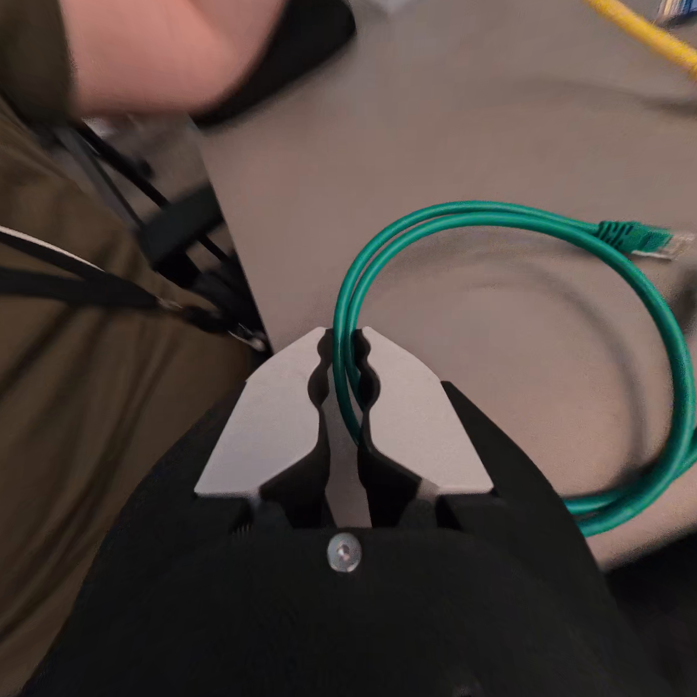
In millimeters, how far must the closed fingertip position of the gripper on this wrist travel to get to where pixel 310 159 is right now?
179

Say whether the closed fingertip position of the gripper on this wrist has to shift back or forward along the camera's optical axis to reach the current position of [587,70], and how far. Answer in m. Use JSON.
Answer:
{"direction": "forward", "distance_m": 0.048}

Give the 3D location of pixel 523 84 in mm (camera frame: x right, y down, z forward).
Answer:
(122, -185, 205)

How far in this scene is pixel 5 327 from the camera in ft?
0.481

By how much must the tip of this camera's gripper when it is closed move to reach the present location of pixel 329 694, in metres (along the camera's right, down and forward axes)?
(-0.001, 0.050, -0.108)

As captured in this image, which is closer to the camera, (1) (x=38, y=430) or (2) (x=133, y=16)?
(1) (x=38, y=430)

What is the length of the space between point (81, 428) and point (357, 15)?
0.419 m

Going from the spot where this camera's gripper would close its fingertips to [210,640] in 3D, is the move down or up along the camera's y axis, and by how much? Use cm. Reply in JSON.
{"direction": "down", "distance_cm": 4.8}

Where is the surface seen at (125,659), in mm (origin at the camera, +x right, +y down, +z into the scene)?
(-30, 42, 39)

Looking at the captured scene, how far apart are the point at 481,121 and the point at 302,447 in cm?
24.9

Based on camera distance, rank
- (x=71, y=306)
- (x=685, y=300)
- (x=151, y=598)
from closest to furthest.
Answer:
1. (x=151, y=598)
2. (x=685, y=300)
3. (x=71, y=306)

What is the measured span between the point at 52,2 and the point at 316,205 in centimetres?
20.9

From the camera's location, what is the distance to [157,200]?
74.1cm

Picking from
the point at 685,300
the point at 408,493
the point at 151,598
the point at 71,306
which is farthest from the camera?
the point at 71,306

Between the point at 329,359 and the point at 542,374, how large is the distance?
10.8 centimetres

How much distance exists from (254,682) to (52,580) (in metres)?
0.204

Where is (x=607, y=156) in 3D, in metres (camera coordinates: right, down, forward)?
(0.152, -0.113, 0.172)

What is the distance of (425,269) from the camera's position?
0.182m

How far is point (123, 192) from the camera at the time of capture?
1.661 metres

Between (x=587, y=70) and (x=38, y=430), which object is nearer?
(x=38, y=430)

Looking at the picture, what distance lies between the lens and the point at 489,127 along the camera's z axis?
7.92 inches

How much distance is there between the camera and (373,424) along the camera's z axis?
0.263 ft

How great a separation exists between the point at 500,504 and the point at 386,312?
0.430 ft

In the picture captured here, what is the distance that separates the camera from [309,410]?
0.277 ft

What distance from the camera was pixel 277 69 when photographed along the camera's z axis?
0.266 meters

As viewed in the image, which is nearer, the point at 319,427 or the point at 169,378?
the point at 319,427

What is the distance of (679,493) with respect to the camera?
118 mm
